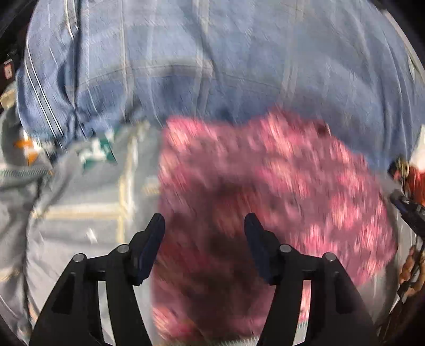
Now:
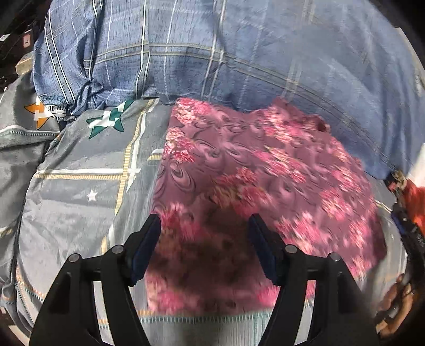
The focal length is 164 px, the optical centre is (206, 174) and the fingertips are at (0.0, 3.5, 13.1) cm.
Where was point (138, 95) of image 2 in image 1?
[127, 122]
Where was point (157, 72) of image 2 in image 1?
[143, 95]
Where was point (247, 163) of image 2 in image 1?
[247, 182]
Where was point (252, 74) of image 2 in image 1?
[244, 84]
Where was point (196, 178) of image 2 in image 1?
[196, 207]
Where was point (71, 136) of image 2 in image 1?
[63, 172]
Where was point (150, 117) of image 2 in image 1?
[142, 146]
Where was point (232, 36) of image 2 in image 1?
[219, 46]
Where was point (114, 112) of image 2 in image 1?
[105, 143]
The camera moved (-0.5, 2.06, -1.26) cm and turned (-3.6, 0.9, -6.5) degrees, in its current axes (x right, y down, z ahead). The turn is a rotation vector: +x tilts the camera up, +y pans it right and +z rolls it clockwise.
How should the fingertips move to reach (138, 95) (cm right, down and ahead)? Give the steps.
Same point in image 1: (127, 122)
Lens distortion: too large to triangulate
Estimated depth ≈ 25.1 cm
Right of the camera ≈ -12.1 cm
Down from the camera ≈ -14.2 cm
Offset = (right, down, depth) − fingertips = (-12.1, -14.2, 25.1) − (0.0, 3.5, 13.1) = (-12.1, -17.7, 12.0) cm
Would the fingertips close on that exact spot? no
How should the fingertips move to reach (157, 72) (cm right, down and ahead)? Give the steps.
Same point in image 1: (143, 95)
Lens distortion: too large to triangulate
Estimated depth ≈ 22.3 cm
Right of the camera ≈ -8.0 cm
Down from the camera ≈ -16.8 cm
Offset = (right, down, depth) − fingertips = (-8.0, -16.8, 22.3) − (0.0, 3.5, 13.1) = (-8.0, -20.3, 9.2) cm
Would the fingertips close on that exact spot? no
